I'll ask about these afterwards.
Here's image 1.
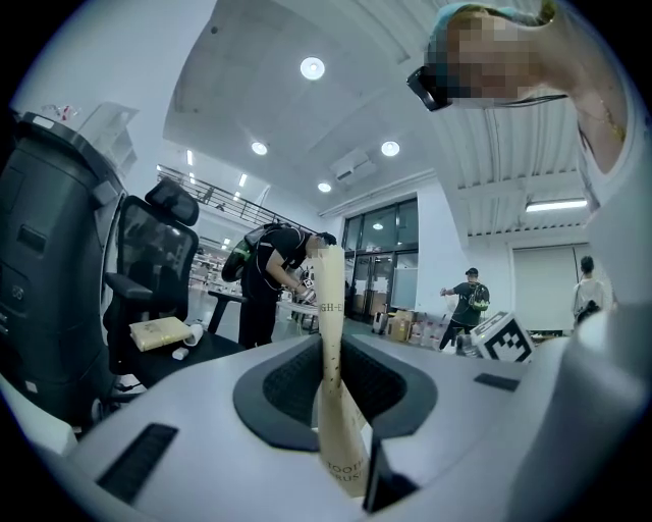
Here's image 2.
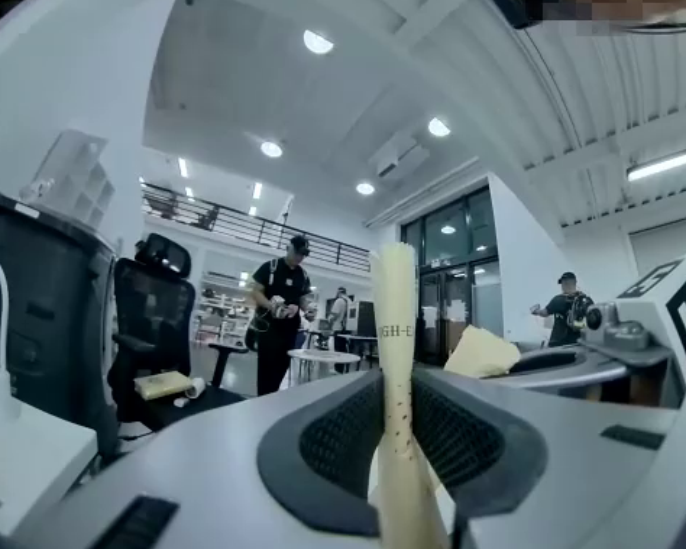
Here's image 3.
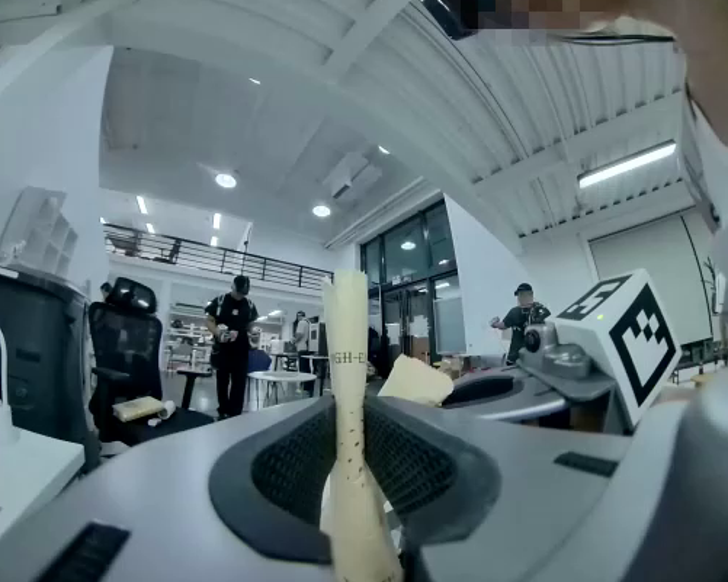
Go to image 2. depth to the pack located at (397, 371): 0.10 m
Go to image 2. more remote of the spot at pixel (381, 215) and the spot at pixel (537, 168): The spot at pixel (381, 215)
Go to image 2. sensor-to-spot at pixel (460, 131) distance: 1.33 m
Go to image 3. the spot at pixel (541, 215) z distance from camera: 2.69 m
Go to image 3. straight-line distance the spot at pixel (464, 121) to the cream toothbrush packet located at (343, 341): 2.15 m
